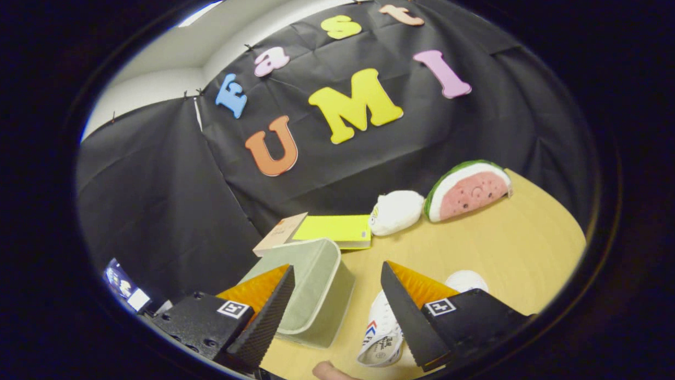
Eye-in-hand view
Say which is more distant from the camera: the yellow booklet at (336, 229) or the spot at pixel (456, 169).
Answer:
the yellow booklet at (336, 229)
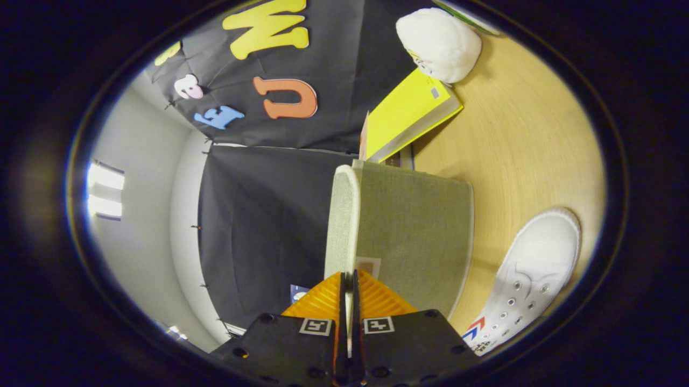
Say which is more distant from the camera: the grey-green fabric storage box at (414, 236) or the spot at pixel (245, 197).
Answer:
the spot at pixel (245, 197)
